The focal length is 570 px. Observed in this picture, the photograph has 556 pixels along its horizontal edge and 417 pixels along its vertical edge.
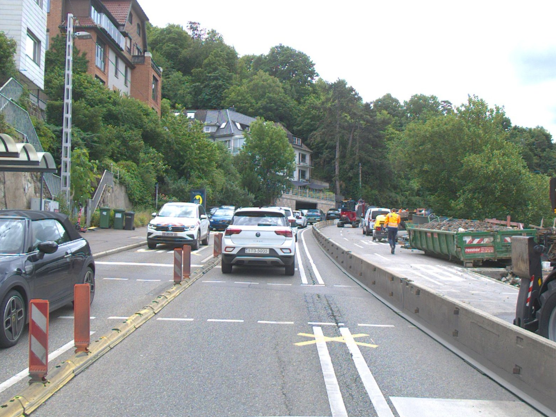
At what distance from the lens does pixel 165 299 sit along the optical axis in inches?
358

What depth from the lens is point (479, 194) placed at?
121ft

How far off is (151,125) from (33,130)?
25600 millimetres

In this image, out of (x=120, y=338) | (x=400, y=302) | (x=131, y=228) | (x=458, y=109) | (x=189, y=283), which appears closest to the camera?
(x=120, y=338)

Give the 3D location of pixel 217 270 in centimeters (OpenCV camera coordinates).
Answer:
(-151, 149, 1428)

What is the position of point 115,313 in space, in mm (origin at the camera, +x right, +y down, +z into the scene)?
(-2358, 1453, 8249)

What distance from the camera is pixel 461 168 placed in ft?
130

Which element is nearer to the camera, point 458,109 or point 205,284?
point 205,284

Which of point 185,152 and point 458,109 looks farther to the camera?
point 185,152

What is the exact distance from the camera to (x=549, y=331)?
18.3 feet

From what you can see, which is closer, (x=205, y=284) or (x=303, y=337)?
(x=303, y=337)

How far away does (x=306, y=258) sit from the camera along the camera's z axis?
60.3 ft

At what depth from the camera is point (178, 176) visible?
51363 mm

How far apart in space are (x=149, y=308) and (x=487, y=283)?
8.40m

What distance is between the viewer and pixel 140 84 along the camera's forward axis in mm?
60138

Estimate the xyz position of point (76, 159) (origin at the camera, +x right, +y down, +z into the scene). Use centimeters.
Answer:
(-934, -217, 2620)

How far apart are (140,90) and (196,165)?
14630 mm

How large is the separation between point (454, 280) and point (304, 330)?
7460 mm

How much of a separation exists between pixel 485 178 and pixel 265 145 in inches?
1584

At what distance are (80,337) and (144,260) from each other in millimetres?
9756

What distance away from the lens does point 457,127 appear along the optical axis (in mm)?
40235

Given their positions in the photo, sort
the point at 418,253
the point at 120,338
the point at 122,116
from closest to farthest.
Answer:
the point at 120,338 < the point at 418,253 < the point at 122,116

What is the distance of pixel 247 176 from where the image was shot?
68.3 m
